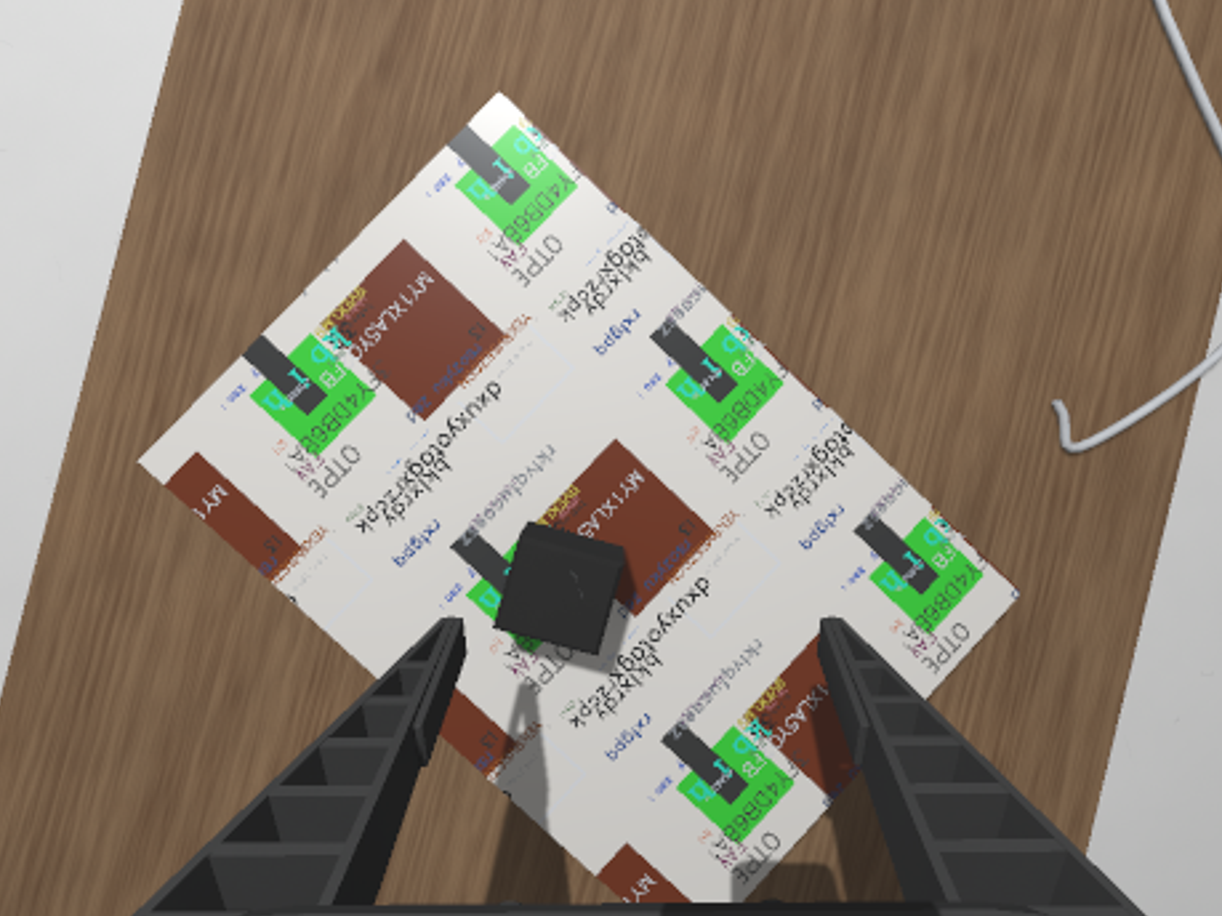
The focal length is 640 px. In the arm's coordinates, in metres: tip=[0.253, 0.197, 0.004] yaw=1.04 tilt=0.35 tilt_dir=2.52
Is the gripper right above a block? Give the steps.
Block: at (560, 587)
Going straight down, the gripper lands at: (636, 569)
Gap right in the image ≈ -0.023 m
Gap up in the image ≈ 0.002 m
Image right, in the arm's axes = (cos(yaw), sin(yaw)) = (cos(1.04), sin(1.04)) = (0.506, 0.862)
Image up, in the arm's axes = (-sin(yaw), cos(yaw)) = (-0.862, 0.506)
Move = gap right * image right + gap up * image up = -0.023 * (0.506, 0.862) + 0.002 * (-0.862, 0.506) = (-0.013, -0.019) m
Target = tip + move = (0.253, 0.197) + (-0.013, -0.019) = (0.240, 0.178) m
Distance to move = sqrt((-0.013)^2 + (-0.019)^2) = 0.023 m
Lined up (within 0.02 m)? 0.023 >= 0.02, so no
